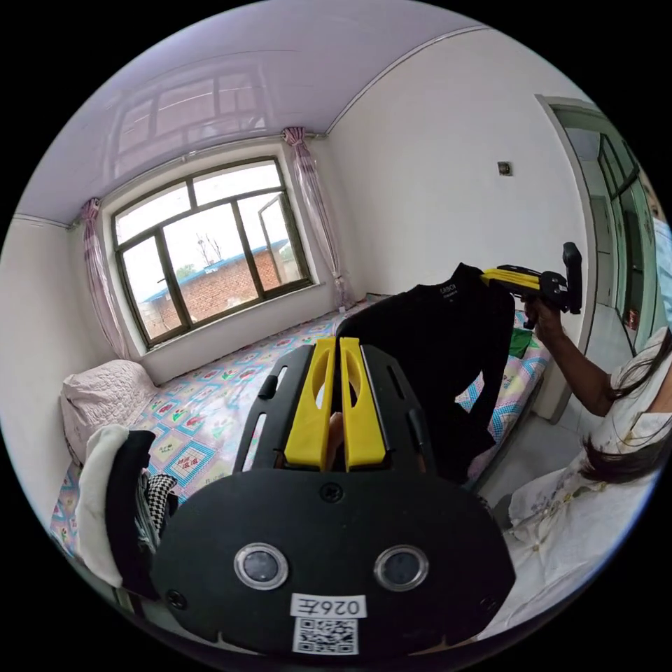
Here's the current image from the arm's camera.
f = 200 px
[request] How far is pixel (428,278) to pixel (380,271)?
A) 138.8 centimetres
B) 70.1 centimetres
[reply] B
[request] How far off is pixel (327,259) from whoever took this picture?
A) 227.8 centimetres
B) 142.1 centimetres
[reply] A
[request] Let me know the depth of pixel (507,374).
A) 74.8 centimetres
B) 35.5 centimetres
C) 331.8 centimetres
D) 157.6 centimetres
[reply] A
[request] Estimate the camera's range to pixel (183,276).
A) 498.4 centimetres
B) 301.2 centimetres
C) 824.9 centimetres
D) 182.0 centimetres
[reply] D
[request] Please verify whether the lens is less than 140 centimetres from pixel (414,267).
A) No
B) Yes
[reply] A
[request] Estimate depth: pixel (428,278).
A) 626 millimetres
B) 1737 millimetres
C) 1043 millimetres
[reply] B
